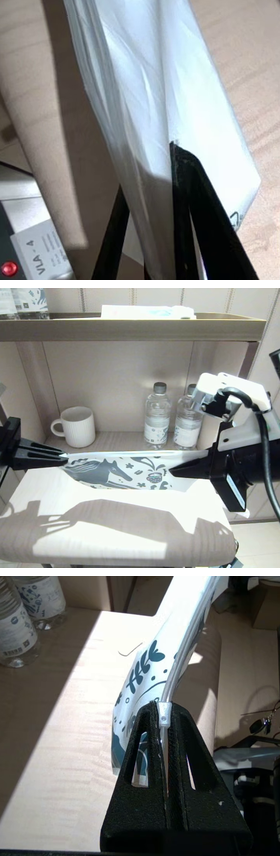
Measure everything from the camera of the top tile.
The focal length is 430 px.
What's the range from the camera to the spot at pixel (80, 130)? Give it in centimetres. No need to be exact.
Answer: ~28 centimetres
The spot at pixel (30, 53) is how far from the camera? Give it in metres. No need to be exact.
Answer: ~0.30 metres
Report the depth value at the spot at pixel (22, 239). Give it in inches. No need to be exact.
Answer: ~31 inches
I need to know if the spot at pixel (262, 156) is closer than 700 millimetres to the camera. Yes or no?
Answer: Yes
